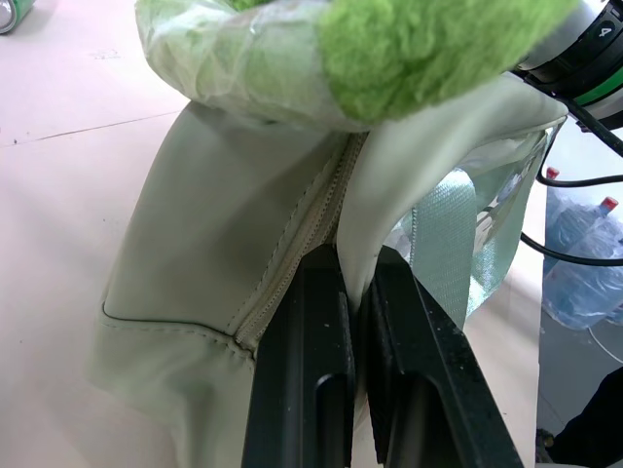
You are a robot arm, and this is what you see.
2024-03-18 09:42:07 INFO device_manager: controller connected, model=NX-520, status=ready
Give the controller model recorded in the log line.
The controller model is NX-520.
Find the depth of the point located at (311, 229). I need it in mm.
93 mm
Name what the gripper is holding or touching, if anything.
The pale green bag's fabric
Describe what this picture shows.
A black gripper is at a pale green bag on a light tabletop, with a fuzzy bright green item partly wrapped in clear plastic on top and plastic bottles in the background.
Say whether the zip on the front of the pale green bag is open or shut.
The zip looks shut.
